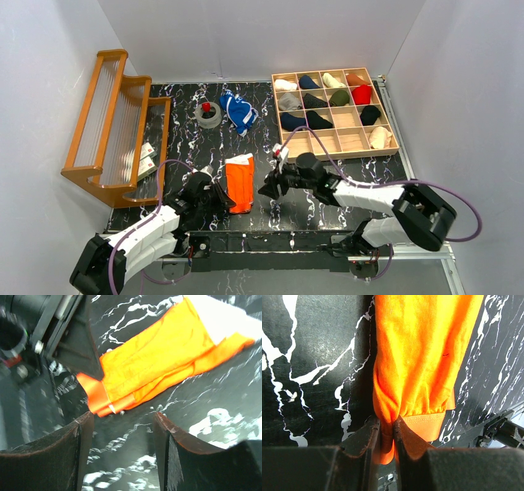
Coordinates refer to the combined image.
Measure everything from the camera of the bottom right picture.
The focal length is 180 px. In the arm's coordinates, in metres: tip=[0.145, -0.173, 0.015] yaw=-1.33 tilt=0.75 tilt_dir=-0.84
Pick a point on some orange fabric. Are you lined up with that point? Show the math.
Orange fabric: pixel (419, 356)
Going straight down, the gripper lands at: (382, 412)
Gap right in the picture ≈ 0.019 m
Gap up in the picture ≈ 0.052 m
Picture right, in the arm's axes = (cos(yaw), sin(yaw)) = (cos(-1.33), sin(-1.33)) = (0.238, -0.971)
Picture up, in the arm's axes = (-sin(yaw), cos(yaw)) = (0.971, 0.238)
Move = gap right · picture right + gap up · picture up = 0.019 · (0.238, -0.971) + 0.052 · (0.971, 0.238) = (0.055, -0.006) m
Target = tip + move = (0.145, -0.173) + (0.055, -0.006) = (0.200, -0.179) m
Length of the move = √(0.055² + (-0.006)²) = 0.055 m
Lined up (within 0.02 m)? 0.055 ≥ 0.02, so no
